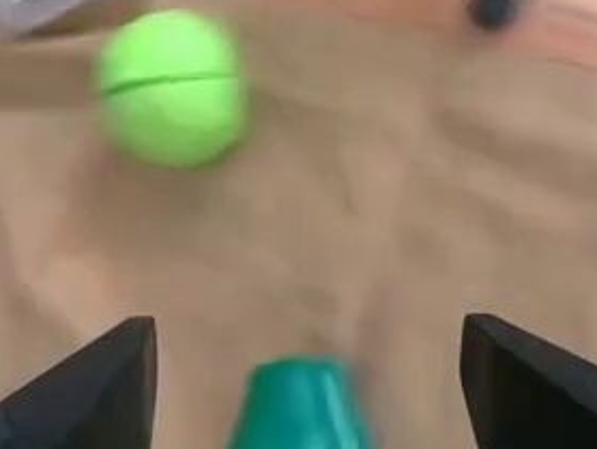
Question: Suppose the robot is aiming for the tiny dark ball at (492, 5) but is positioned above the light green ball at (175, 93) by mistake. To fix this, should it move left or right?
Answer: right

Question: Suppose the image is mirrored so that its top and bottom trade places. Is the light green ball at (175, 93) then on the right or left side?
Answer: left

